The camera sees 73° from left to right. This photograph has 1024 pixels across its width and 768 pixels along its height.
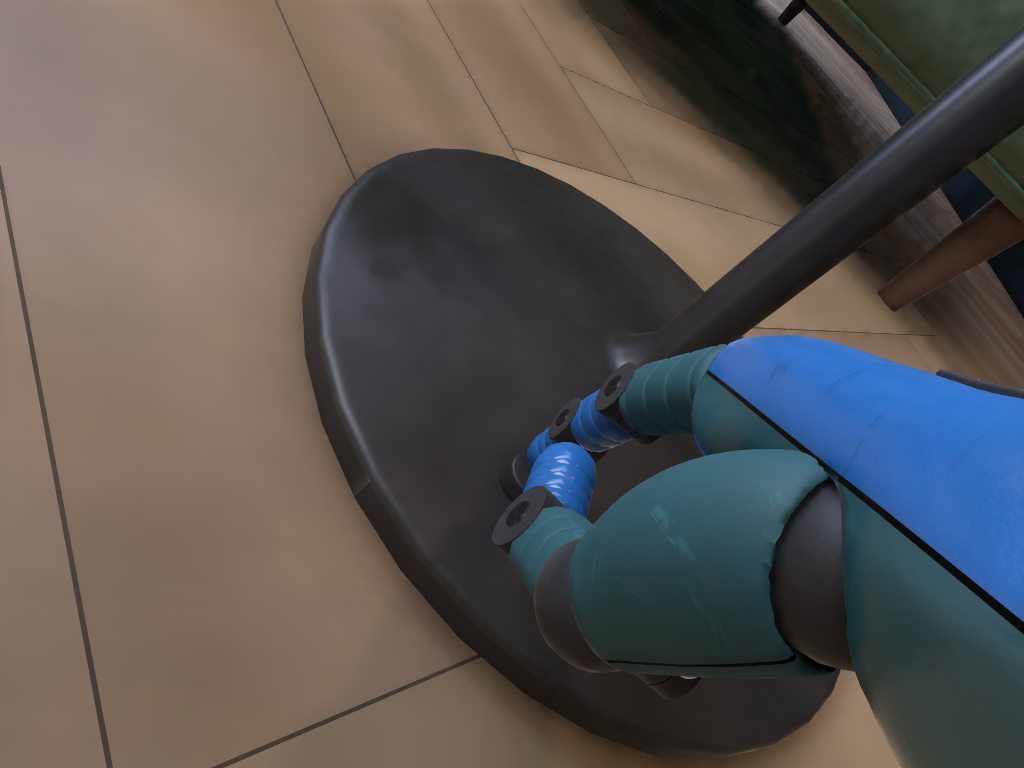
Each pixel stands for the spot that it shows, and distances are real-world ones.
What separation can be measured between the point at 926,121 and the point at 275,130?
22.4 centimetres

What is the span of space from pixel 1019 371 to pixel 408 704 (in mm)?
1064

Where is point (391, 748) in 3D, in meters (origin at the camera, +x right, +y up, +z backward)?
(-0.028, -0.086, -0.162)

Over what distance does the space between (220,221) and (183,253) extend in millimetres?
21

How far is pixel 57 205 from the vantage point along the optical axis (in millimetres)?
190

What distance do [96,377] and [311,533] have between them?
2.58 inches

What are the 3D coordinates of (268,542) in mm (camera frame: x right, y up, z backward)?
(-61, -40, -172)

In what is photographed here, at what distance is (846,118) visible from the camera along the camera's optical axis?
1.39 metres

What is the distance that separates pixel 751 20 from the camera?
4.467ft

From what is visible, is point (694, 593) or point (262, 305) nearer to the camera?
point (694, 593)

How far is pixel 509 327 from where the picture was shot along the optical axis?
254 mm

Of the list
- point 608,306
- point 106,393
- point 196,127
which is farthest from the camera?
point 608,306

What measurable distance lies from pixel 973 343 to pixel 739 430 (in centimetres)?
93.1

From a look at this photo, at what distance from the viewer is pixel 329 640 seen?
167mm

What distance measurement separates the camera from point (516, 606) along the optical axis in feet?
0.63

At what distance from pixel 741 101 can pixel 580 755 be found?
83.7cm

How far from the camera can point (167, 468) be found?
167 mm

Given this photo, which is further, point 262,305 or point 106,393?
point 262,305

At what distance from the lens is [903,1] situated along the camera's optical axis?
1.633 ft

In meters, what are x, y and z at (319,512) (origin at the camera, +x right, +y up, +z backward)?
(-0.052, -0.035, -0.185)

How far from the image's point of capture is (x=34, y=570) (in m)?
0.14

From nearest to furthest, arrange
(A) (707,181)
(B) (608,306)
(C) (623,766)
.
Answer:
(C) (623,766), (B) (608,306), (A) (707,181)
